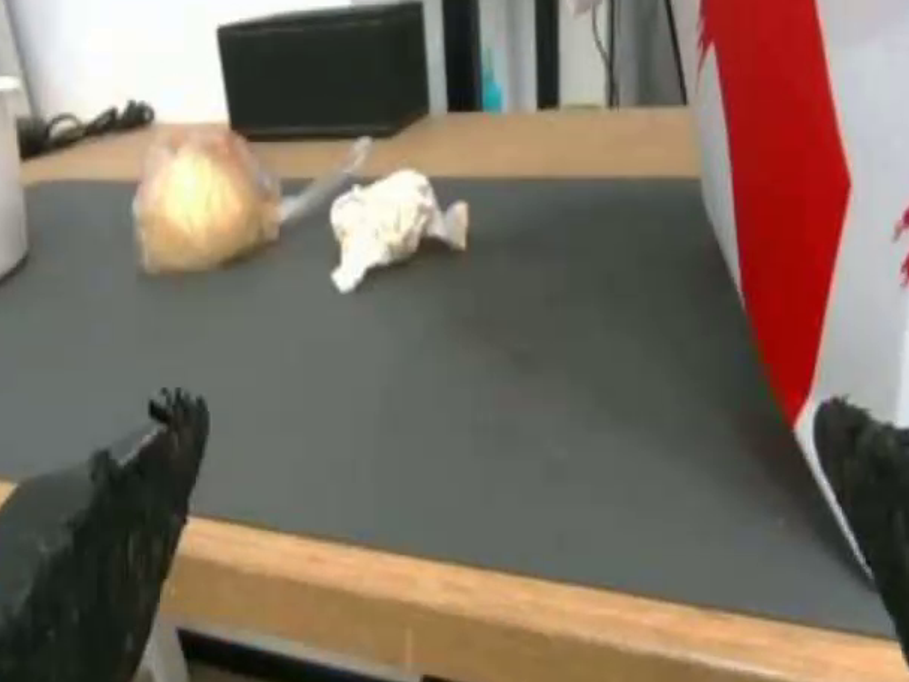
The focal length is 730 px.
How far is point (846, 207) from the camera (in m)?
0.20
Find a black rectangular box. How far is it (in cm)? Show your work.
Location: (335, 74)
Opposite edges: (225, 84), (424, 66)
Apparent size = sqrt((424 - 225)^2 + (84 - 66)^2) = 200 px
Actual size: about 22.3 cm
Distance from the camera = focal length * actual size / apparent size = 730 * 22.3 / 200 = 81.4 cm
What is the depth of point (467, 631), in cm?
23.3
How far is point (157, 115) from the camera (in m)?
1.01
